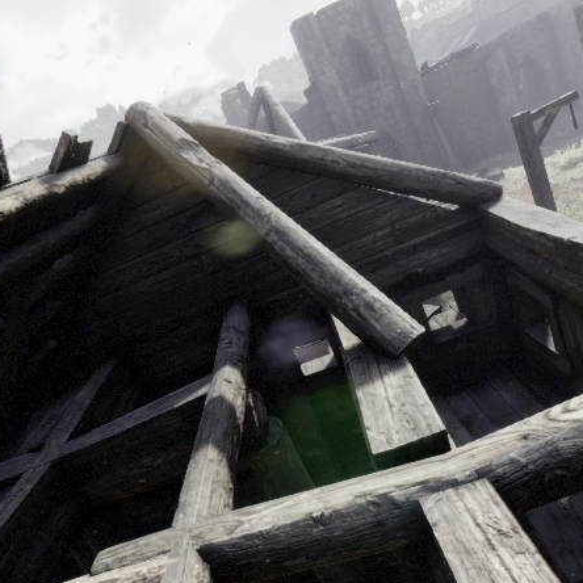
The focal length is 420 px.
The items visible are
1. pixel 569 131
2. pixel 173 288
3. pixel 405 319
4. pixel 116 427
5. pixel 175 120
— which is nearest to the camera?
pixel 405 319

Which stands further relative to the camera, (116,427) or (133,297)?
(133,297)

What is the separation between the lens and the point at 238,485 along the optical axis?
752 centimetres

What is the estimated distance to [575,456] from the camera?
238cm

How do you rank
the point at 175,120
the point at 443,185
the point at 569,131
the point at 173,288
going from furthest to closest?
the point at 569,131
the point at 173,288
the point at 443,185
the point at 175,120

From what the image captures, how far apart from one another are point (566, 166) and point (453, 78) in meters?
11.0

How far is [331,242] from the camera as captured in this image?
654 centimetres

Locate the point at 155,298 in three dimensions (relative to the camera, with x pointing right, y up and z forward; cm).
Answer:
(-224, -11, 674)

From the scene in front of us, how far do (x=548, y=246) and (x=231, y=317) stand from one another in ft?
13.3

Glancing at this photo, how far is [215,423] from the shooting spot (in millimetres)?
3763

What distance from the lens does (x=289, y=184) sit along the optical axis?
6.23 m

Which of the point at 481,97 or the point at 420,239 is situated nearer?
the point at 420,239

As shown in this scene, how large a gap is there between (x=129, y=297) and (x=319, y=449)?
4245 millimetres

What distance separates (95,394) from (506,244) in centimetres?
609

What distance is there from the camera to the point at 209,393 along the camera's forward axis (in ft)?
14.1

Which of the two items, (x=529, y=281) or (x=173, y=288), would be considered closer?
(x=529, y=281)

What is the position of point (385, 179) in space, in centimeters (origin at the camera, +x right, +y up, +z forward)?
(133, 163, 615)

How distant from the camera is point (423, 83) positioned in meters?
26.5

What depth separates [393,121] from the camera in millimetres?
26836

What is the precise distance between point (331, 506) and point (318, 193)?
4.63 m

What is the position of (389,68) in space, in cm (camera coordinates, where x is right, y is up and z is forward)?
(591, 1366, 2597)

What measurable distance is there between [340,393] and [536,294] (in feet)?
11.6

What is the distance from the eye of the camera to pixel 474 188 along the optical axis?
625 centimetres
